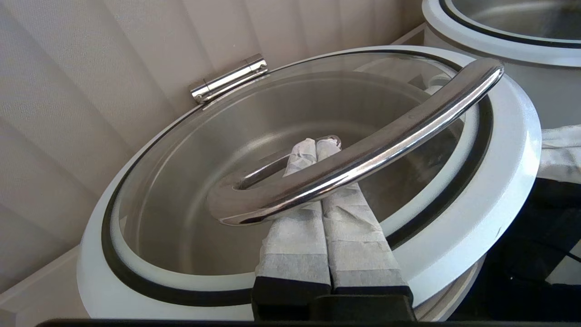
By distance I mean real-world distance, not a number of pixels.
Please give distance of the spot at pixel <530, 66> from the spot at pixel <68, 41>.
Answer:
Roughly 498 millimetres
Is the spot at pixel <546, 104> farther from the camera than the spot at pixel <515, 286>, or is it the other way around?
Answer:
The spot at pixel <546, 104>
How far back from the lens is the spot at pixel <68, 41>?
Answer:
Roughly 320 millimetres
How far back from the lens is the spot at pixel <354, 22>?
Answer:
Roughly 502 millimetres
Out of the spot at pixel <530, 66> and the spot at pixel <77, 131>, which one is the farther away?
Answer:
The spot at pixel <77, 131>
